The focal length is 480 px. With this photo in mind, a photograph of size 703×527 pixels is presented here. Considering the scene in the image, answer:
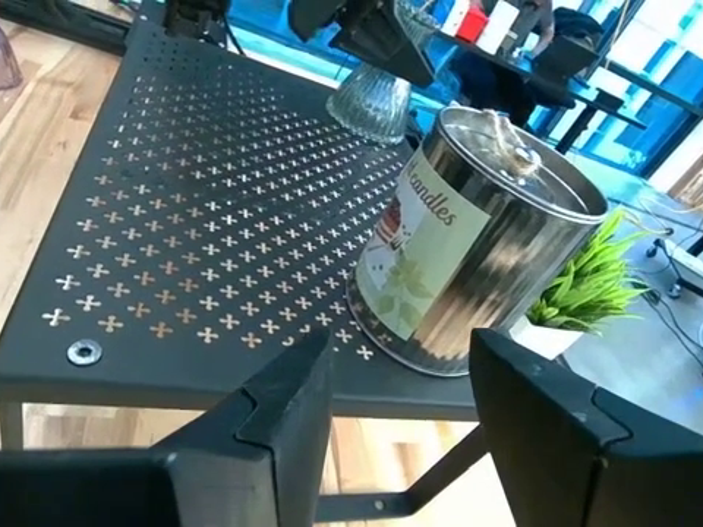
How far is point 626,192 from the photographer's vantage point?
3.722m

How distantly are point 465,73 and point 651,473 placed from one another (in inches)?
116.48

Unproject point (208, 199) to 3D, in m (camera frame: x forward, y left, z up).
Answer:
(0.235, 0.070, 0.031)

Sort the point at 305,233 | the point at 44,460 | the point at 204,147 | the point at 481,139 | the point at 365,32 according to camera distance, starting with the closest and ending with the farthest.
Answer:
the point at 44,460 → the point at 481,139 → the point at 305,233 → the point at 204,147 → the point at 365,32

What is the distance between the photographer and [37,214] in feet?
1.195

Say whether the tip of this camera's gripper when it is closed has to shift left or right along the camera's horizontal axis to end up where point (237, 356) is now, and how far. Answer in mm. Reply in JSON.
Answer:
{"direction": "left", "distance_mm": 55}

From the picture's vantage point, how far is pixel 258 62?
0.392 metres

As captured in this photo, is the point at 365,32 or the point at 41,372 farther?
the point at 365,32

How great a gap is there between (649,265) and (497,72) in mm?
1668

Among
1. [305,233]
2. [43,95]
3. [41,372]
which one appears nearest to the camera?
[41,372]

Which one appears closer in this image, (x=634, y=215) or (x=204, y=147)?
(x=204, y=147)

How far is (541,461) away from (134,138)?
0.243 m

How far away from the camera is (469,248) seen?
0.167m

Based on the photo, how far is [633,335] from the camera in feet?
7.926

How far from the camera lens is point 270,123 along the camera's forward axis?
1.061 ft

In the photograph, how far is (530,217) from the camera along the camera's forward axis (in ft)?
0.512

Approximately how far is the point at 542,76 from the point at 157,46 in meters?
2.622

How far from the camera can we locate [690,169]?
13.004ft

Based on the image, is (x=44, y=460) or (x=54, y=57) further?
(x=54, y=57)

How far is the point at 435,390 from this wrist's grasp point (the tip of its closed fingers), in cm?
10.1

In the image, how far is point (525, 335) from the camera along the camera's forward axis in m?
0.409

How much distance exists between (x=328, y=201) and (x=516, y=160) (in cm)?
12.6

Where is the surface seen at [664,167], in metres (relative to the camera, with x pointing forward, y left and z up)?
(4.149, -2.806, 0.862)

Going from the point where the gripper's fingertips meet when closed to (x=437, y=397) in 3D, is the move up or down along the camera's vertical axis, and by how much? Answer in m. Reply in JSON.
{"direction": "down", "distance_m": 0.037}

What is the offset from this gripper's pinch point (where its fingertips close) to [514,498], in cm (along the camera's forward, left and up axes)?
(-2.6, -1.5, -2.3)

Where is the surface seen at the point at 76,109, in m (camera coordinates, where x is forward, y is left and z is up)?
(0.482, 0.276, 0.156)

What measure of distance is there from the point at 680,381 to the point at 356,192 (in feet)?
8.600
